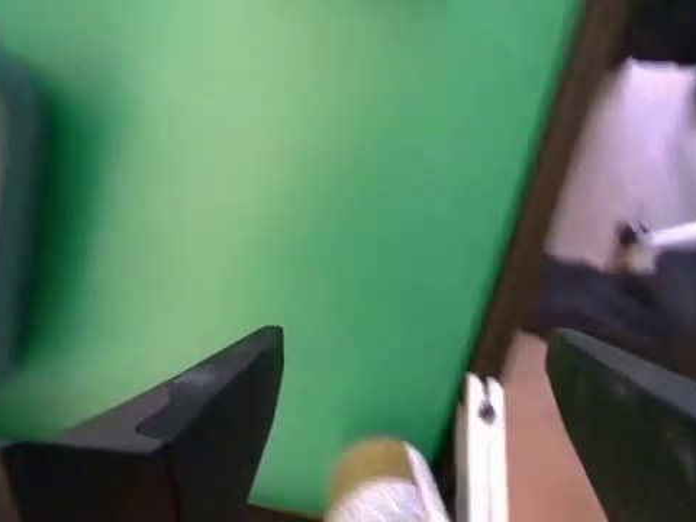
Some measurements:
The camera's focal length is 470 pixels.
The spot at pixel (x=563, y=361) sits 3.6 inches from the camera.
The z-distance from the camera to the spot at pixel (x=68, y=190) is 9.8 inches.
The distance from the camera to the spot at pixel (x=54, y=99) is 9.5 inches.
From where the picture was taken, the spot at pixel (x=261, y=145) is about 9.7 inches away.
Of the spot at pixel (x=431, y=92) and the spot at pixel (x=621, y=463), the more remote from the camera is the spot at pixel (x=431, y=92).
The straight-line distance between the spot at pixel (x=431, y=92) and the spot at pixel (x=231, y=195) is 4.6 inches.
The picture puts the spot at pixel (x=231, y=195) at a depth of 9.8 inches.
